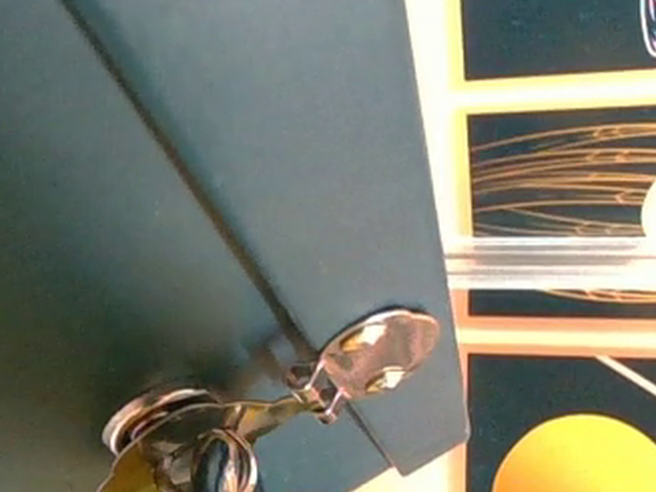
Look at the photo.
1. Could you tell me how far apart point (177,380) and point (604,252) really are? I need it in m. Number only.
0.853
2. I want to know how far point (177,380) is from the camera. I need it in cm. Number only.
8.7
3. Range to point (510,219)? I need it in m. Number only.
0.869
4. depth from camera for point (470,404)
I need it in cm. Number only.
84.7
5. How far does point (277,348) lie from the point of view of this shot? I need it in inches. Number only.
3.6
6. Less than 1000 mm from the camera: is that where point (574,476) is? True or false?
True.
